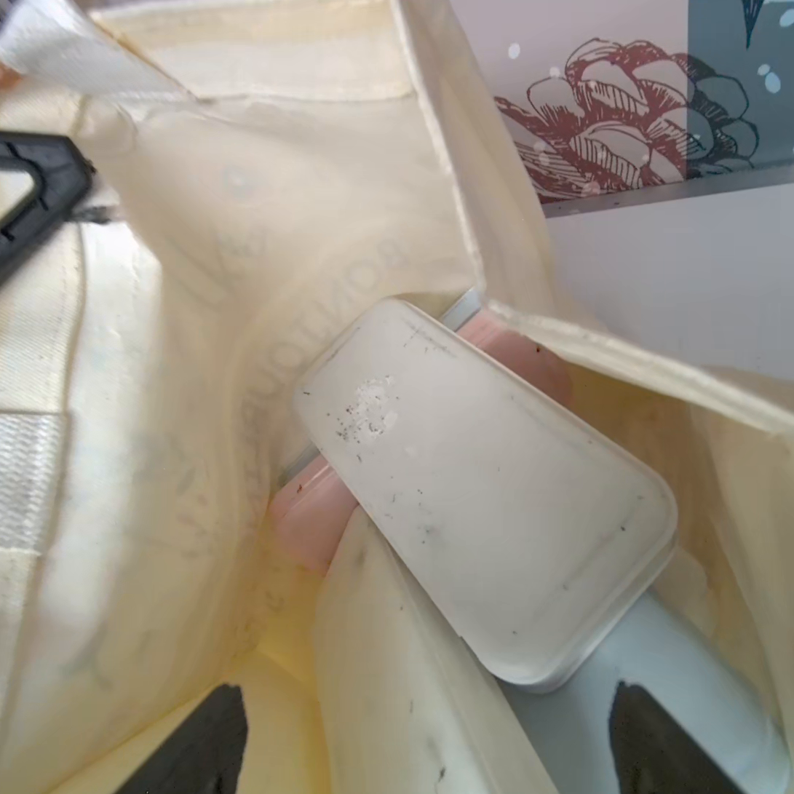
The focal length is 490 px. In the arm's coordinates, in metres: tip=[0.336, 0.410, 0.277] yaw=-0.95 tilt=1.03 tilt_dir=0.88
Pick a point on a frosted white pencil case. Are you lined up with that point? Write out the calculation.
Frosted white pencil case: at (480, 493)
Spot straight below the gripper: (530, 718)
Gap right in the picture ≈ -0.013 m
Gap up in the picture ≈ 0.075 m
Picture right, in the arm's axes = (cos(yaw), sin(yaw)) = (cos(-0.95), sin(-0.95)) = (0.582, -0.813)
Picture up, in the arm's axes = (-sin(yaw), cos(yaw)) = (0.813, 0.582)
Move = gap right × picture right + gap up × picture up = -0.013 × (0.582, -0.813) + 0.075 × (0.813, 0.582) = (0.053, 0.054) m
New position = tip + move = (0.336, 0.410) + (0.053, 0.054) = (0.389, 0.464) m
Length of the move = √(0.053² + 0.054²) = 0.076 m
Lined up (within 0.02 m)? 0.076 ≥ 0.02, so no
